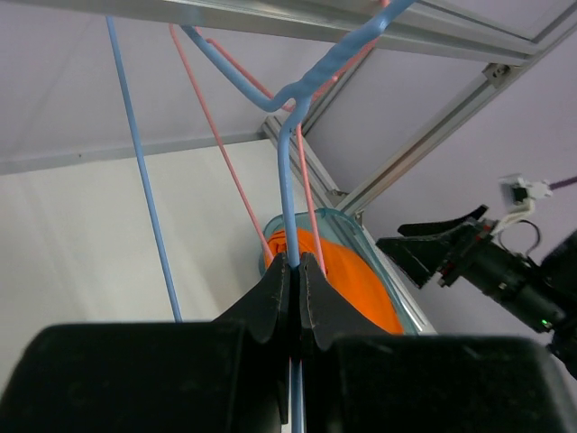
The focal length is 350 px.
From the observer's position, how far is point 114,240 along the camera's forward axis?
550 millimetres

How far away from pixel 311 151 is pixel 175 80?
1.424 feet

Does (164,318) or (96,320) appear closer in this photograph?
(96,320)

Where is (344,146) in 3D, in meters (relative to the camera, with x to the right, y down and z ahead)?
(0.136, -0.185, 0.925)

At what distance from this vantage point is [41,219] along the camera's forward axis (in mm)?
512

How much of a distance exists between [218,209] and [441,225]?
1.322 ft

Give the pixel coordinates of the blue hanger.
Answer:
(286, 179)

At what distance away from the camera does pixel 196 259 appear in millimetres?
608

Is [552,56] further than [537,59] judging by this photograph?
Yes

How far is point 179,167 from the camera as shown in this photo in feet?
2.274

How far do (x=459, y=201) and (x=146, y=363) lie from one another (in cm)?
81.9

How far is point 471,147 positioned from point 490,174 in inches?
2.60

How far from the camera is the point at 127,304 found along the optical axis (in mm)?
511

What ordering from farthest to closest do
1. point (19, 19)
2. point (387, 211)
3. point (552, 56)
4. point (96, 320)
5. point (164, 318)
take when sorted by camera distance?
point (387, 211) > point (552, 56) > point (164, 318) > point (96, 320) > point (19, 19)

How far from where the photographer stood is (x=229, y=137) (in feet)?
2.710

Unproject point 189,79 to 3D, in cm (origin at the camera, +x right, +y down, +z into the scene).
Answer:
(-18.1, -24.0, 61.4)

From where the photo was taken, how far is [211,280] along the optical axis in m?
0.601

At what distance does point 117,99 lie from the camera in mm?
564
